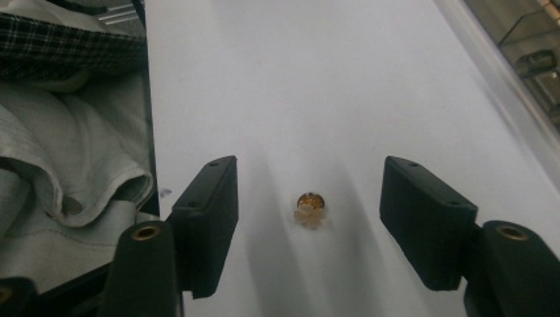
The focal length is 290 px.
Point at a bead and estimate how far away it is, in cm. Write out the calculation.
Pixel: (311, 209)
Edges: (297, 207), (324, 214)
Size in pixels = sqrt((324 - 297)^2 + (214 - 207)^2) = 28 px
Real size ≈ 1.2 cm
Distance = focal length * real size / size in pixels = 290 * 1.2 / 28 = 12.4 cm
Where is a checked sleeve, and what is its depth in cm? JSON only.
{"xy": [60, 40], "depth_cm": 14.6}
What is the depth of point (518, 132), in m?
0.131
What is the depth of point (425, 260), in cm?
7.3
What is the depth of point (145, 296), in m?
0.046
